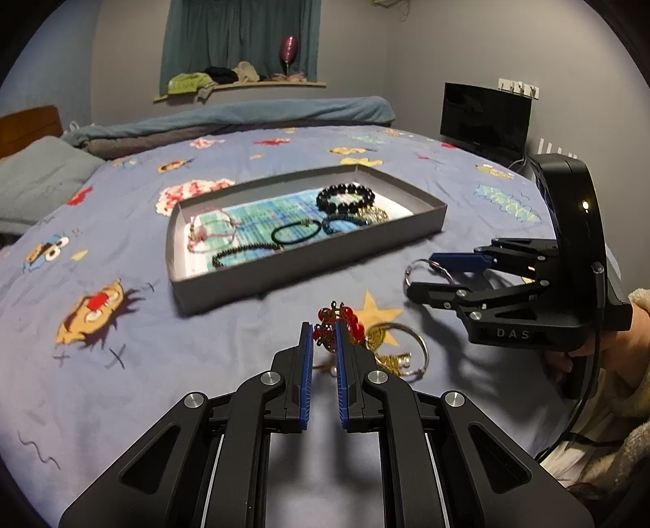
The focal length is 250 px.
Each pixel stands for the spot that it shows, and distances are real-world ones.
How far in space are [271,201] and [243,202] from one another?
0.041 m

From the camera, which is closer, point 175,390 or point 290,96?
point 175,390

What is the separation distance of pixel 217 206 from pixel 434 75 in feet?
7.068

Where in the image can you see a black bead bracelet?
(345, 198)

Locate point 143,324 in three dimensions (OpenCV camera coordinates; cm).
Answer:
(-14.2, 4.4, 15.6)

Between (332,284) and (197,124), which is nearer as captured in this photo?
(332,284)

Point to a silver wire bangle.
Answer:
(423, 270)

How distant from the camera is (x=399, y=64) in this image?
176.9 centimetres

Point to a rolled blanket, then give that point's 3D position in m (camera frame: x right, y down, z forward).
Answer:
(244, 116), at (-0.385, -0.728, 0.994)

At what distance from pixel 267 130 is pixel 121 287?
1057 mm

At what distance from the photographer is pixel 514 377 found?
13.8 cm

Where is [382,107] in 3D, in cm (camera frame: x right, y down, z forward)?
(32.6, -90.9, 117.9)

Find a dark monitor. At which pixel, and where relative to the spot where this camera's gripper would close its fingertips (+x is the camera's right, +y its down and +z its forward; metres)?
(486, 118), offset (1.051, -1.015, 1.030)

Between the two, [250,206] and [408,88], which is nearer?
[250,206]

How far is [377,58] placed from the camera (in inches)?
75.14

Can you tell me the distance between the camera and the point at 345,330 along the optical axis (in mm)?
106

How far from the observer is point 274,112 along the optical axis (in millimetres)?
1043

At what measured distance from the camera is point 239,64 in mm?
1829

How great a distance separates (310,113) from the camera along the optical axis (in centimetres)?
108.8

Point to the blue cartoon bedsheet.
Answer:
(122,345)

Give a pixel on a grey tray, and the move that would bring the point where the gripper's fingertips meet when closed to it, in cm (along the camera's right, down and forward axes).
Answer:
(309, 264), offset (-1.2, -3.8, 7.4)

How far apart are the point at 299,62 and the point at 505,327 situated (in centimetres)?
304.1

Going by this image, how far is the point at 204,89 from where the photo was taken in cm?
154.8
